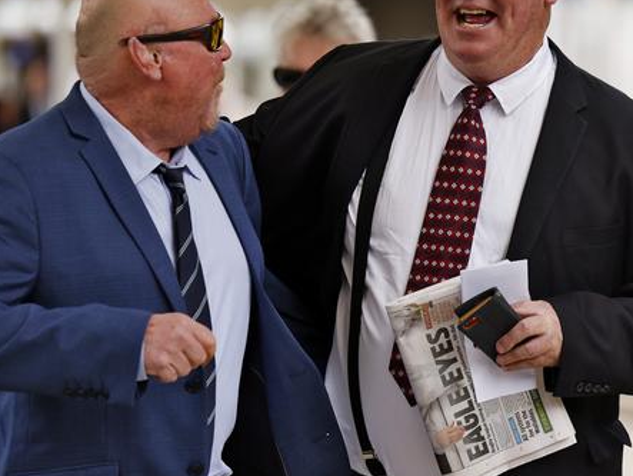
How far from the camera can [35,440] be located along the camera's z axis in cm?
314

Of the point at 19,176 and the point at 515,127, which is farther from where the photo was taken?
the point at 515,127

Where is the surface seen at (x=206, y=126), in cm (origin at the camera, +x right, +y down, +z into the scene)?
(-22, -22, 334)

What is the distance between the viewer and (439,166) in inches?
146

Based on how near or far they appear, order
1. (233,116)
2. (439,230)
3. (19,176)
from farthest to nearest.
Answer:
(233,116) → (439,230) → (19,176)

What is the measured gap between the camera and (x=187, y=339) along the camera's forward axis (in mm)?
2889

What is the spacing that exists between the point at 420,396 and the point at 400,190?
50 centimetres

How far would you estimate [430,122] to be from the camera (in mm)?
3820

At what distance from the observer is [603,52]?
77.8ft

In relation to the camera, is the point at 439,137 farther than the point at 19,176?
Yes

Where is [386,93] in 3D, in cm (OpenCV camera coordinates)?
(16, -33, 388)

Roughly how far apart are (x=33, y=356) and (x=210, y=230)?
1.82 feet

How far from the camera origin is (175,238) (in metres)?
3.26

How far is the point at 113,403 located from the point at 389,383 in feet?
2.77

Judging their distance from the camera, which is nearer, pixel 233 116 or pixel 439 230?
pixel 439 230

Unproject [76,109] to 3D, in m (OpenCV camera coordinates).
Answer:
(-0.46, -0.25, 3.28)

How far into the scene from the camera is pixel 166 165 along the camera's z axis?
332 centimetres

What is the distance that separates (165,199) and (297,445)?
0.60 metres

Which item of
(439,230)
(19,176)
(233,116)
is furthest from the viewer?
(233,116)

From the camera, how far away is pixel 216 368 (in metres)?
3.32

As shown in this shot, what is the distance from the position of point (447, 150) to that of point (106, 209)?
88 centimetres

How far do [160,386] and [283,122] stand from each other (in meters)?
1.01

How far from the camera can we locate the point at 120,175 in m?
3.21
